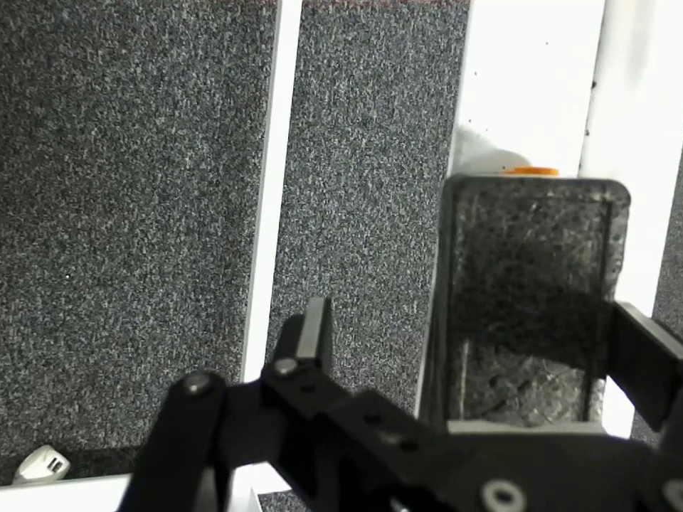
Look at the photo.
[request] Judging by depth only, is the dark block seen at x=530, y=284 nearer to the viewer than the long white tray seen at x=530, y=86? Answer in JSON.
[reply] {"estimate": true}
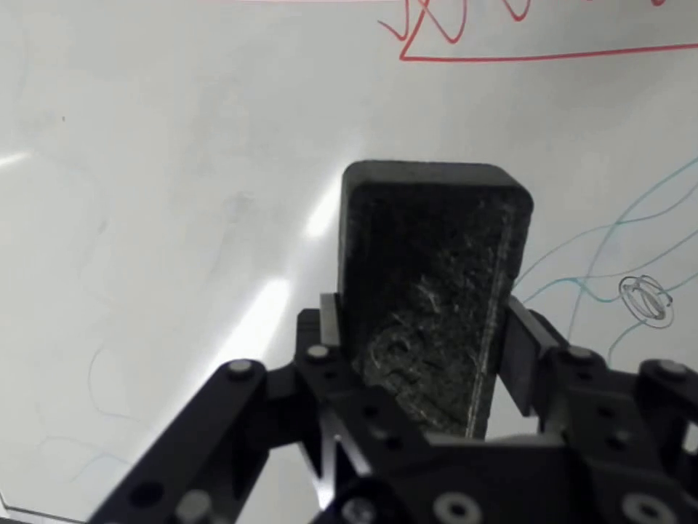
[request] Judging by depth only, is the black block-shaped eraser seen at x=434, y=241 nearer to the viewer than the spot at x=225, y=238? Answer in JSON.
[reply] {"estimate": true}
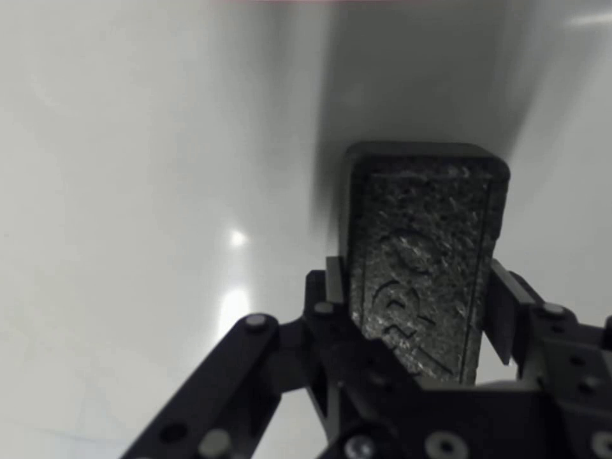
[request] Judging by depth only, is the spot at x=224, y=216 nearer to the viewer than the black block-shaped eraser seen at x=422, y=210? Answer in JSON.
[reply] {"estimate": false}
